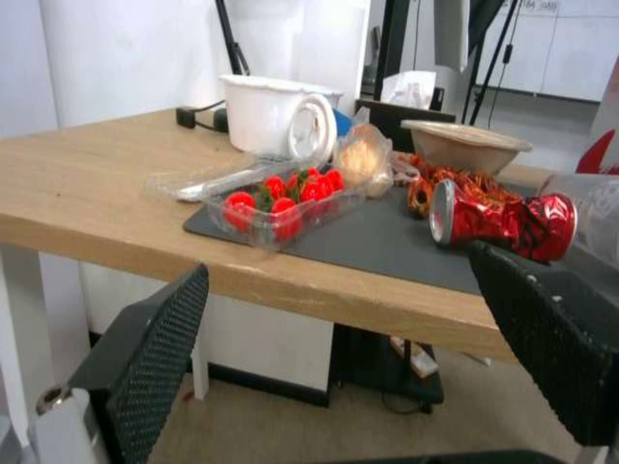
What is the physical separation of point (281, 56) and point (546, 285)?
0.801 m

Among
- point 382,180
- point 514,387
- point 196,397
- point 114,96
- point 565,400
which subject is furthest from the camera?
point 514,387

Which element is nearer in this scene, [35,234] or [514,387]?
[35,234]

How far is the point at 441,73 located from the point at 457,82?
14.1 cm

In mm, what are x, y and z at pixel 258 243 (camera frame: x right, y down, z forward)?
(-42, 4, 261)

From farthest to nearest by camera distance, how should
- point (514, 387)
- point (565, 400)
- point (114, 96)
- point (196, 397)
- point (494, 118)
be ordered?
1. point (494, 118)
2. point (514, 387)
3. point (196, 397)
4. point (114, 96)
5. point (565, 400)

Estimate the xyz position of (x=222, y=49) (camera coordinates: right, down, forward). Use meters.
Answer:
(-0.226, -0.369, 0.811)

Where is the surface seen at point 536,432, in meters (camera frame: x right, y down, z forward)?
(0.822, 0.525, 1.125)

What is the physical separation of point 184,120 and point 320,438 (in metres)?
0.810

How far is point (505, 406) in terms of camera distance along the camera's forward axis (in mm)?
1201

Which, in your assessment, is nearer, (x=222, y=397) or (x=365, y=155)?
(x=365, y=155)

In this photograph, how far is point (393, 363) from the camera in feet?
3.918

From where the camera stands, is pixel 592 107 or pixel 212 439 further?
pixel 592 107

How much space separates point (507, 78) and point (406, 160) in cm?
230.0

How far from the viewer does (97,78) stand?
0.877 m

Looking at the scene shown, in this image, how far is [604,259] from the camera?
11.97 inches

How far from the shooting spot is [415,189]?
0.367 meters

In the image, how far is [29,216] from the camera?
0.271m

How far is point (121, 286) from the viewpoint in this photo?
107.8 cm

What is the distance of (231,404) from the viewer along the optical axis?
3.478 feet

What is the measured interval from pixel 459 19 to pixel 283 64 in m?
0.735

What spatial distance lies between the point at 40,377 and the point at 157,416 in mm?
521

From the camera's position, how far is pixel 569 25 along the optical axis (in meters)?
2.104
